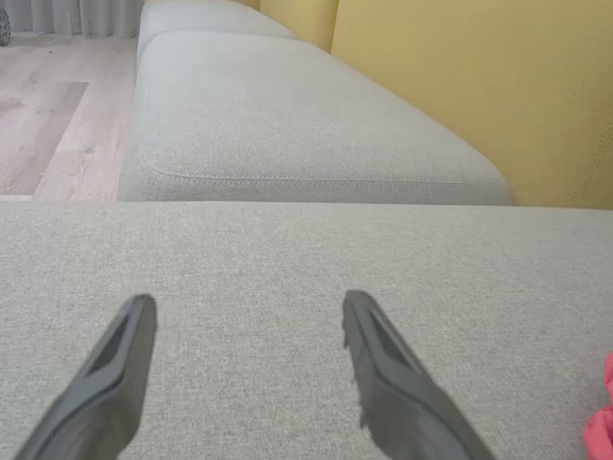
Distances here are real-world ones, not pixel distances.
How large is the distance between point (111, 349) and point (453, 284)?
303 millimetres

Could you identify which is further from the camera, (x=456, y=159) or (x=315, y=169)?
(x=456, y=159)

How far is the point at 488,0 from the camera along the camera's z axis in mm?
875

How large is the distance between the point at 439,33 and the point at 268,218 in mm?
763

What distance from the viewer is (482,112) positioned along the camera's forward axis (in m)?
0.865

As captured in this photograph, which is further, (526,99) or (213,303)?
(526,99)

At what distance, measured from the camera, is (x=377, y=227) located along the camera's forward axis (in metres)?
0.429

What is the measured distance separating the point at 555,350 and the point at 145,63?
1.117 meters

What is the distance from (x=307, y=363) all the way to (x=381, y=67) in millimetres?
1106

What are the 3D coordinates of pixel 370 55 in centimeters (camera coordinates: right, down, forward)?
(16.3, -45.8, 131.3)

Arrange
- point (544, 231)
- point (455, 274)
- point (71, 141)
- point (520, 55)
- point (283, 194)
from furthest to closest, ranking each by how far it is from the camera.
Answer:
point (71, 141) → point (520, 55) → point (283, 194) → point (544, 231) → point (455, 274)

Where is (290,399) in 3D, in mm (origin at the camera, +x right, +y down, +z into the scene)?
(-8, 87, 238)

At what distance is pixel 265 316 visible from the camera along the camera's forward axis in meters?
0.290

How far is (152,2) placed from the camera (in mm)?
2329

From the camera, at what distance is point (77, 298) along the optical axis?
282 mm

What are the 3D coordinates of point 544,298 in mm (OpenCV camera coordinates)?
(167, 49, 352)

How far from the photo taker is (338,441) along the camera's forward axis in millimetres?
222

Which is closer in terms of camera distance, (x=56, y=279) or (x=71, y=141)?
(x=56, y=279)

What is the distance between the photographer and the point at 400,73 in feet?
3.782

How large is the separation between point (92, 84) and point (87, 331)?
221.7 cm

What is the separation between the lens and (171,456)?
200 mm

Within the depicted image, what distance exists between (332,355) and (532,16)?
2.357 feet

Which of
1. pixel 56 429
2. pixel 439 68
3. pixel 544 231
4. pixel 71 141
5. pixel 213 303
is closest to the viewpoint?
pixel 56 429
